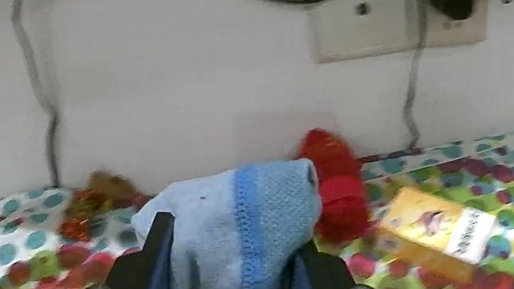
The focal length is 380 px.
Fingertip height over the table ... 15.5 centimeters
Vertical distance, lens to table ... 25.4 centimeters
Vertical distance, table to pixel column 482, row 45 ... 10.9 centimeters
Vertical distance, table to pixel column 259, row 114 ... 6.8 centimeters
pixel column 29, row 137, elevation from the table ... 8.2 centimeters
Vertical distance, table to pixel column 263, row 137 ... 4.2 centimeters
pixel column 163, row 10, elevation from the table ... 17.9 centimeters
